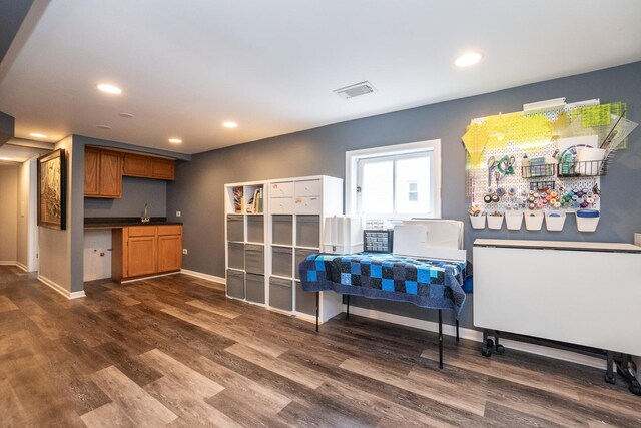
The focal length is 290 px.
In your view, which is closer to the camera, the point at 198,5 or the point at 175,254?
the point at 198,5

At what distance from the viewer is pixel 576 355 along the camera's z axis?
2.27 meters

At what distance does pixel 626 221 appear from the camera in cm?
214

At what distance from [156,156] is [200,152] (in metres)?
0.74

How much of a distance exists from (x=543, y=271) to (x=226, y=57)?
2808mm

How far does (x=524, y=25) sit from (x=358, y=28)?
3.23ft

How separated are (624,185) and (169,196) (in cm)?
648

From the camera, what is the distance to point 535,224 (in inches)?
94.6

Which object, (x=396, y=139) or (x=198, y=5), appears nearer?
(x=198, y=5)

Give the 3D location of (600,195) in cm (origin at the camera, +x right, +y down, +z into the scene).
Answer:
(217, -14, 221)

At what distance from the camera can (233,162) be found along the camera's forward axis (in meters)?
4.66

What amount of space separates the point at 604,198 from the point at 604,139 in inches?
17.8

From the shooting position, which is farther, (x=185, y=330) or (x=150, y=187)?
(x=150, y=187)

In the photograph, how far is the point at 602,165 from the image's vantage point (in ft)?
7.13

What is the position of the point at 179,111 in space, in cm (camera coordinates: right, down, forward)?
(-153, -111, 310)

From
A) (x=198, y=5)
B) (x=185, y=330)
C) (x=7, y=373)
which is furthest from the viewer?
(x=185, y=330)

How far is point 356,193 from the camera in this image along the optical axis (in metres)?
3.43

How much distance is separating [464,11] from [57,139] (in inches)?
214

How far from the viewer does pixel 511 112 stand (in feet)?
8.27

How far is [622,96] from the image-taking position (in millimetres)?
2154

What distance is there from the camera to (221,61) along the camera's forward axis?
210 cm

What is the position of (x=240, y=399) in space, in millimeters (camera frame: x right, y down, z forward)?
(-511, 1188, 1828)

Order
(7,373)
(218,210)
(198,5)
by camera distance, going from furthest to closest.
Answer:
(218,210)
(7,373)
(198,5)
